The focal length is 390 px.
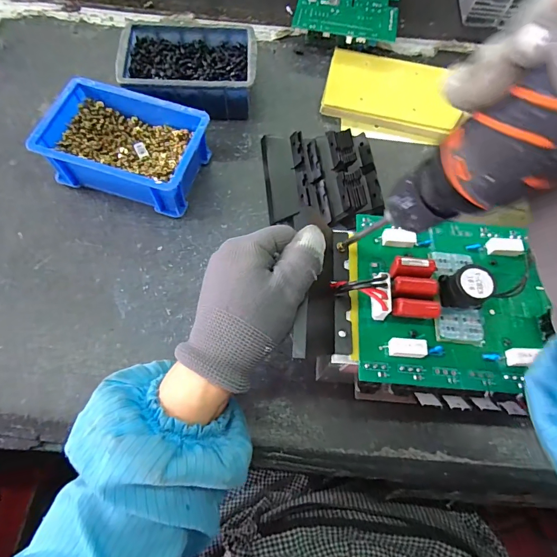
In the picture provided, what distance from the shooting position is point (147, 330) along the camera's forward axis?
1.158 feet

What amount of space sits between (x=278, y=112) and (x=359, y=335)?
0.328 meters

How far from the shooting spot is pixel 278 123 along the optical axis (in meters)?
0.466

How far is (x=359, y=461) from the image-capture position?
322mm

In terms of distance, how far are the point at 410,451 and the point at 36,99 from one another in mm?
559

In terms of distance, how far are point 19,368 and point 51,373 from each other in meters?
0.028

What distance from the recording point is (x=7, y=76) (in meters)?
0.473

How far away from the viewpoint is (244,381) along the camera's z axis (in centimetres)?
23.6

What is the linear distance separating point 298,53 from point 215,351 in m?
0.453

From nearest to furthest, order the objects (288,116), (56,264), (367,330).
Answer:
(367,330) < (56,264) < (288,116)

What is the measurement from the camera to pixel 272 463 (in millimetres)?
321

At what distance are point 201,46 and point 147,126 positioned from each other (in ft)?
0.424

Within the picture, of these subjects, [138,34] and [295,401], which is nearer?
[295,401]

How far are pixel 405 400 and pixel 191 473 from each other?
205mm

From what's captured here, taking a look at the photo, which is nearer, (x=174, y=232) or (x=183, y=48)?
(x=174, y=232)

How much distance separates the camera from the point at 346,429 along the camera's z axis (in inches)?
12.94

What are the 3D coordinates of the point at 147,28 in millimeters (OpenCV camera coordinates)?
(-154, -293, 454)

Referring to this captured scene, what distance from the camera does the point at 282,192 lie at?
0.411 metres

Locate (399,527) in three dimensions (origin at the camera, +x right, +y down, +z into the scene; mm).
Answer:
(111, 229, 355)

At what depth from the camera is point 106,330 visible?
351 mm

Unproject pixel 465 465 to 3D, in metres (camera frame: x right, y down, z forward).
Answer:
(0.156, 0.156, 0.323)

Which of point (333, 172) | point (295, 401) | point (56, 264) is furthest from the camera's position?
point (333, 172)
